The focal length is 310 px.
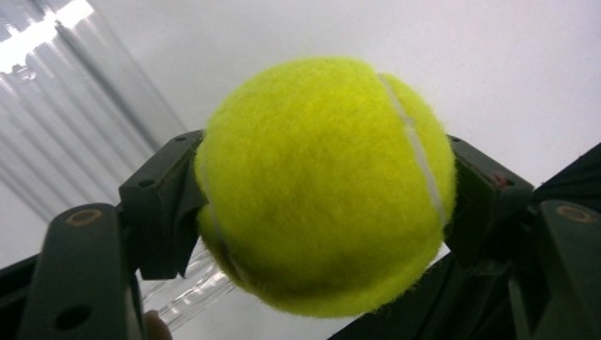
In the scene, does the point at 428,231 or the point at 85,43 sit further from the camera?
the point at 85,43

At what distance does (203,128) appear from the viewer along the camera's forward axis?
0.18 meters

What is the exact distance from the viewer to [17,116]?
0.520 ft

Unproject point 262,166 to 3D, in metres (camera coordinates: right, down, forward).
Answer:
(-0.007, -0.001, 0.056)

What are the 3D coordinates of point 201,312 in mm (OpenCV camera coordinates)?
(-66, 95, 205)

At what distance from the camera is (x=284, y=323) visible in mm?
221

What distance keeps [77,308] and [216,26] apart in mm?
160

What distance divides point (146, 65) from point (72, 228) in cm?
12.9

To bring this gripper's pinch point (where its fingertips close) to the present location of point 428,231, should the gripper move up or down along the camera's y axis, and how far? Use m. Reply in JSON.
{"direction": "down", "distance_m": 0.017}

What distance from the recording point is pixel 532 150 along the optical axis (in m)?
0.23

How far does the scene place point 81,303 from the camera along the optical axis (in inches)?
1.81

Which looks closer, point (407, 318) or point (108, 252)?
point (108, 252)

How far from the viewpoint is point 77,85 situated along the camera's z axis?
161mm

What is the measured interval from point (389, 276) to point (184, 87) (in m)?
0.15

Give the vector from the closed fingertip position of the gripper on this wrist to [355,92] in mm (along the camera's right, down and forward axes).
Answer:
(5, -10, -50)

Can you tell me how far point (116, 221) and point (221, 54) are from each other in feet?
0.43

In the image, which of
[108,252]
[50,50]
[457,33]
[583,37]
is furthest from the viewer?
[583,37]

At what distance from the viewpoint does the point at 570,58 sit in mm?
221

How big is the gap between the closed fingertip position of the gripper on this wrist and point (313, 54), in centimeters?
10.0

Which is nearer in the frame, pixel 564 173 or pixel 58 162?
pixel 58 162

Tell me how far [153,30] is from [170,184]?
0.13 metres

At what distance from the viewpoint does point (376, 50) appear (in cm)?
19.1

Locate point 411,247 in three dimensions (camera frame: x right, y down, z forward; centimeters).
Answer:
(2.1, 1.5, 5.9)

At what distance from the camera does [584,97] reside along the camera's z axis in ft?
0.76

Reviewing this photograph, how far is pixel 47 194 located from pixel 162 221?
0.487ft

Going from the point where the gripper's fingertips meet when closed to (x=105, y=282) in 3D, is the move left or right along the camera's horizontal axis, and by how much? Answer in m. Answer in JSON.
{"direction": "left", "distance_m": 0.037}

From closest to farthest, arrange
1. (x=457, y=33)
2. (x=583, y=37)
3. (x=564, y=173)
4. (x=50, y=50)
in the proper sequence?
1. (x=50, y=50)
2. (x=457, y=33)
3. (x=583, y=37)
4. (x=564, y=173)
